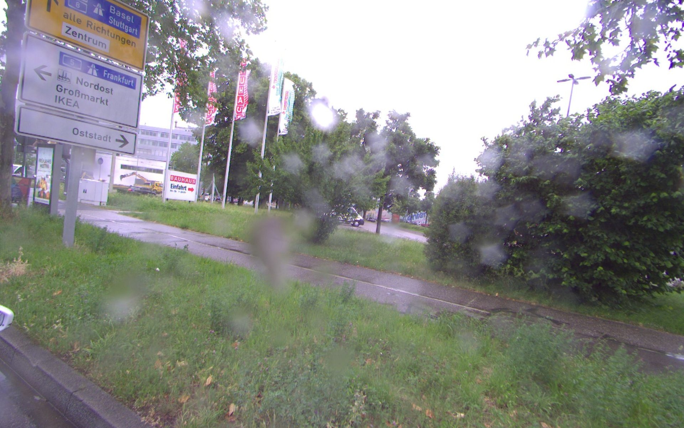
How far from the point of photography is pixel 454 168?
34.2 ft

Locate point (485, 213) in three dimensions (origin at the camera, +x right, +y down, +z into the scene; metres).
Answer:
(3.59, -0.24, 8.89)

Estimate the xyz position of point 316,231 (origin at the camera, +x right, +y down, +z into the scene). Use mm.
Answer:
(-1038, 306, 13616)

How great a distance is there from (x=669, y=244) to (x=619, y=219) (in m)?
0.93

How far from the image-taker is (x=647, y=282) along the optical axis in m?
8.31

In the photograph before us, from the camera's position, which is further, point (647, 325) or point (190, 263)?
point (647, 325)

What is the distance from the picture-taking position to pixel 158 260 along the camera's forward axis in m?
6.26

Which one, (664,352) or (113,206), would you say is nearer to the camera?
(664,352)

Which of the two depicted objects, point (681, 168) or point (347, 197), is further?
point (347, 197)

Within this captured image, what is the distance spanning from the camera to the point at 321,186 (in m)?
12.0

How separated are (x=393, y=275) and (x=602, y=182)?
5.12 metres

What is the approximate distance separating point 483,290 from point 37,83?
996 centimetres

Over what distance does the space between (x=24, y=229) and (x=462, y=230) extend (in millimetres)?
10897

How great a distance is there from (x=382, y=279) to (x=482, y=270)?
3265 millimetres

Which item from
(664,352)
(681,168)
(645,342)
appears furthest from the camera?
(681,168)

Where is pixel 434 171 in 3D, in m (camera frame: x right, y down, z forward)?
(5.44, -3.04, 21.10)

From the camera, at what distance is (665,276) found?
6972 mm

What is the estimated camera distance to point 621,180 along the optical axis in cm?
794

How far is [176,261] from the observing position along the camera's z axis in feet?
18.8

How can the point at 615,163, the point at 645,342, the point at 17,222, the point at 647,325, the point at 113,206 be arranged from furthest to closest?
the point at 113,206
the point at 17,222
the point at 615,163
the point at 647,325
the point at 645,342

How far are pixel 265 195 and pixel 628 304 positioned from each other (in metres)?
11.1

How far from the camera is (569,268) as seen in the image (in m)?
7.88

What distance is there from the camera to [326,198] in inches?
509
